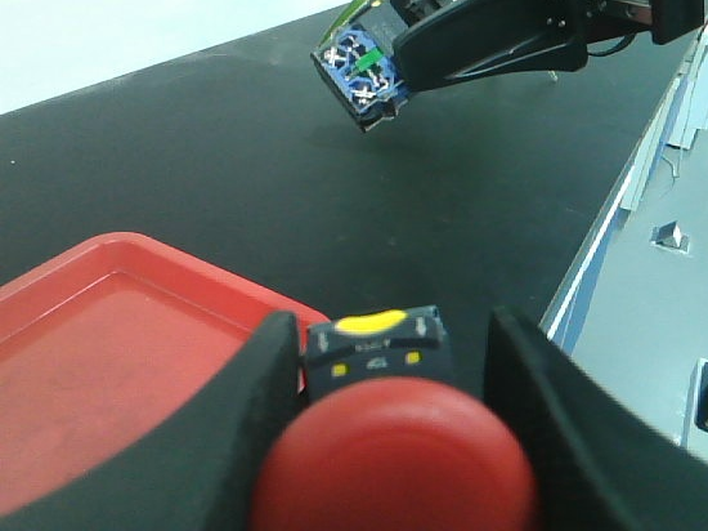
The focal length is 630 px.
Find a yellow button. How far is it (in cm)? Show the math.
Location: (376, 324)
Edge pixels: (336, 329), (403, 319)
Apparent size = √((403 - 336)² + (329 - 319)²) = 68 px
Real size ≈ 1.3 cm
Distance = focal length × real size / apparent size = 630 × 1.3 / 68 = 12.0 cm
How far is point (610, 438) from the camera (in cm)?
7.5
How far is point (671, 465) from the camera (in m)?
0.069
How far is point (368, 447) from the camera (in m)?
0.083
